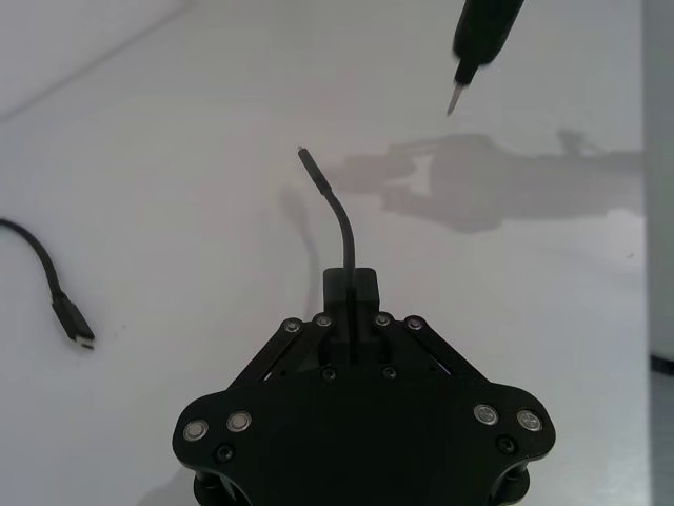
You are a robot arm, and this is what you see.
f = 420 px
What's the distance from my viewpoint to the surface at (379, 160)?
0.278 m
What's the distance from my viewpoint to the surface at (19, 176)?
0.308 m
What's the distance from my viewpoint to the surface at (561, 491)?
0.152 m
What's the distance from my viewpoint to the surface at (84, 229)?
0.261 m
